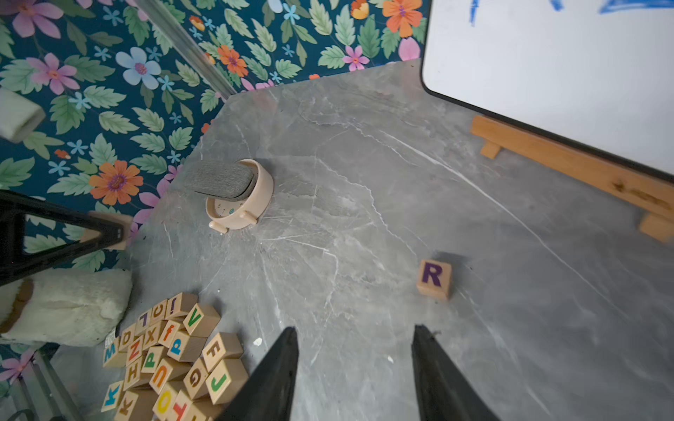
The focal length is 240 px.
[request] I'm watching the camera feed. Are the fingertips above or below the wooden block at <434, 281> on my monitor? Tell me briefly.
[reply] The fingertips appear below the wooden block at <434, 281> in the 2D image.
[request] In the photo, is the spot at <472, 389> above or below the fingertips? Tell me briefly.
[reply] In the photo, the spot at <472, 389> is below the fingertips.
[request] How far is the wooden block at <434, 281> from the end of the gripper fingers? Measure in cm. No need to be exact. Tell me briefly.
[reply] 16 cm, roughly.
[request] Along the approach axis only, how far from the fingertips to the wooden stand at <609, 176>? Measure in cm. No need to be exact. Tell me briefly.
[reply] I'd say 12 cm.
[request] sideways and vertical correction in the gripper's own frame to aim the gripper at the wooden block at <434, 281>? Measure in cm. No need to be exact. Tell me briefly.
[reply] Shift 8 cm to the right and 8 cm down.
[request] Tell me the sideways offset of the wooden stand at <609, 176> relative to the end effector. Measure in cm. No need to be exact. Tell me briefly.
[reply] Best guess: 22 cm to the right.
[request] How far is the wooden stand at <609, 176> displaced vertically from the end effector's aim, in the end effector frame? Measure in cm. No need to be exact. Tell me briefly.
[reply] About 2 cm up.
